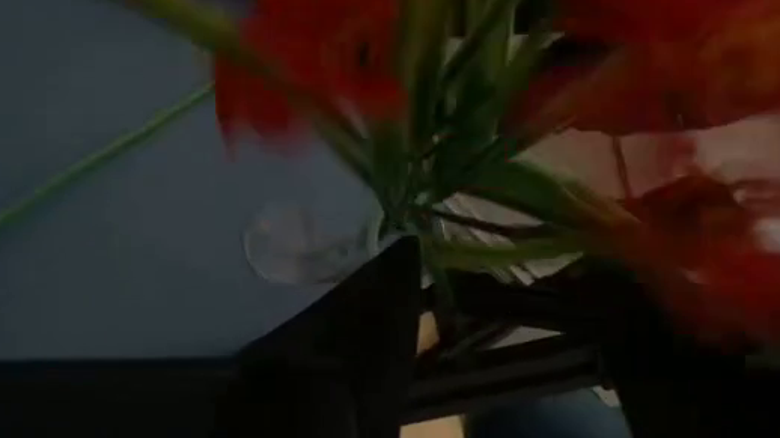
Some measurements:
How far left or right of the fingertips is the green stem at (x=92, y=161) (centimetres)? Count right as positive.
-20.6
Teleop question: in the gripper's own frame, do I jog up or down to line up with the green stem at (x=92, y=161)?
down
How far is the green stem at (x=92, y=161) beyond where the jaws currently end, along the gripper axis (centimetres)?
14.6
